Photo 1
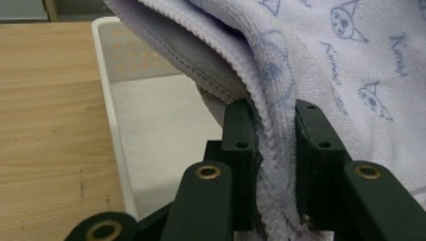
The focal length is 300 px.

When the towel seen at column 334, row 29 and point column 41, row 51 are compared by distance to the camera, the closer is the towel seen at column 334, row 29.
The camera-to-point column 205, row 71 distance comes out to 114 millimeters.
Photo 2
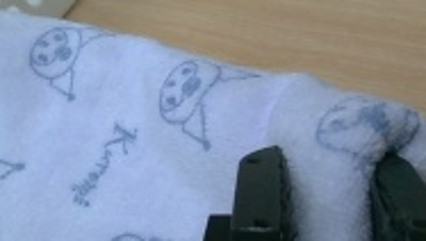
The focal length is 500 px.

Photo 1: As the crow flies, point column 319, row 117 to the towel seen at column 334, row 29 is 100 millimeters.
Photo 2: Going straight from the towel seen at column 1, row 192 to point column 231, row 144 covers 68 millimeters.
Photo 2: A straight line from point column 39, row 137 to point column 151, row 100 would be 37 millimeters long.
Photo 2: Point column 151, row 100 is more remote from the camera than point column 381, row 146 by 41 millimeters.
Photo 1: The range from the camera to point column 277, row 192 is 89 millimeters.
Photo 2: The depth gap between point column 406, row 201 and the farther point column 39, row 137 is 68 millimeters.
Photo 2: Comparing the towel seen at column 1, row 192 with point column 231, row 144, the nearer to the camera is point column 231, row 144.
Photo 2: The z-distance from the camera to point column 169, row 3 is 266 millimeters.
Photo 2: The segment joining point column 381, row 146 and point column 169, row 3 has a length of 198 millimeters.
